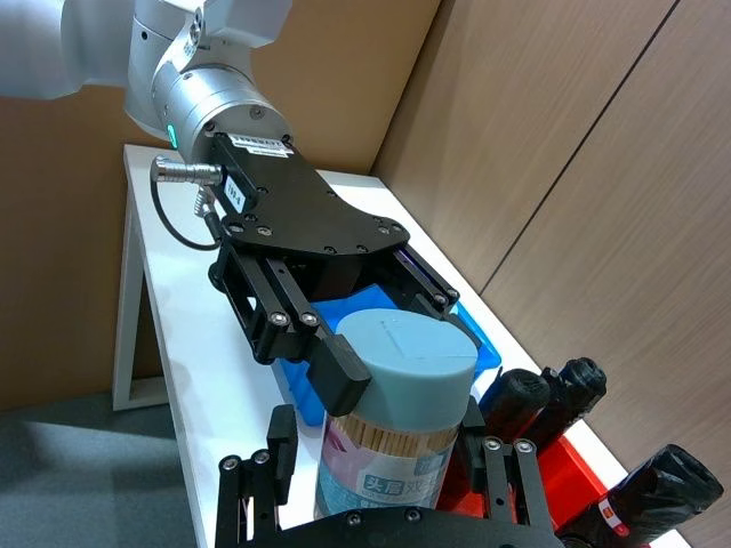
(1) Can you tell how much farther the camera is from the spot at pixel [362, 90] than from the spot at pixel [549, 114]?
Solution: roughly 8.1 inches
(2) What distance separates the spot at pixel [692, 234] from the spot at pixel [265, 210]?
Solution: roughly 20.2 inches
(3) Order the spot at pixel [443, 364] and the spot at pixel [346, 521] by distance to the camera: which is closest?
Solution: the spot at pixel [346, 521]
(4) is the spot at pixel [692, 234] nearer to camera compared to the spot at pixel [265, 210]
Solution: no
